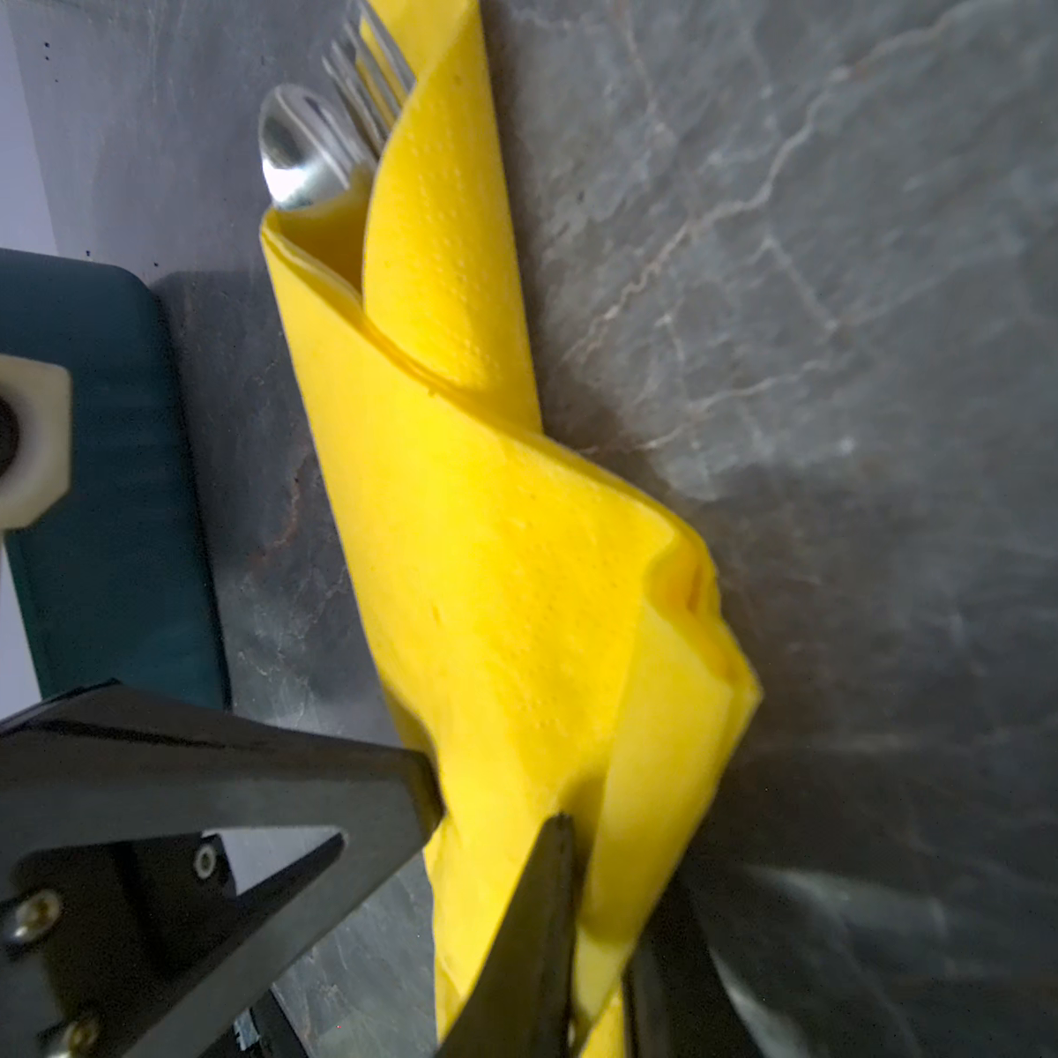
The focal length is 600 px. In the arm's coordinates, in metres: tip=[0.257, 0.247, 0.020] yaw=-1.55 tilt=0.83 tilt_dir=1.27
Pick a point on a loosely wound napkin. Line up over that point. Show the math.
Loosely wound napkin: pixel (567, 677)
Spot straight below the gripper: (624, 821)
Gap right in the picture ≈ -0.002 m
Gap up in the picture ≈ 0.029 m
Picture right, in the arm's axes = (cos(yaw), sin(yaw)) = (cos(-1.55), sin(-1.55)) = (0.021, -1.000)
Picture up, in the arm's axes = (-sin(yaw), cos(yaw)) = (1.000, 0.021)
Move = gap right × picture right + gap up × picture up = -0.002 × (0.021, -1.000) + 0.029 × (1.000, 0.021) = (0.029, 0.003) m
New position = tip + move = (0.257, 0.247) + (0.029, 0.003) = (0.286, 0.250) m
Length of the move = √(0.029² + 0.003²) = 0.029 m
Lined up to begin with (within 0.02 m)? 0.029 ≥ 0.02, so no
